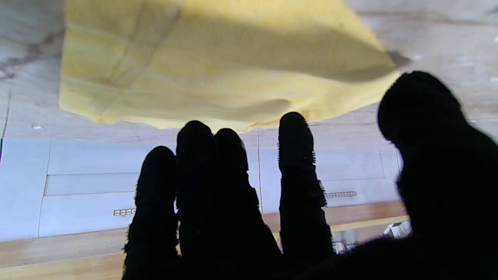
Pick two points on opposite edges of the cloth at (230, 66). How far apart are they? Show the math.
Physical size ≈ 14.2 cm
Endpoints: (61, 66), (397, 66)
Apparent size = 397 - 61 = 336 px
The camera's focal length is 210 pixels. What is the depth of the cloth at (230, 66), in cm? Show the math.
Distance from the camera = focal length * physical size / apparent size = 210 * 14.2 / 336 = 8.9 cm
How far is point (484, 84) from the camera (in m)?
0.11
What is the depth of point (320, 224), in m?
0.10
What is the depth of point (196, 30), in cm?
6.8
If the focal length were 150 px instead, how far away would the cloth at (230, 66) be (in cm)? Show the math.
Distance from the camera = focal length * physical size / apparent size = 150 * 14.2 / 336 = 6.3 cm
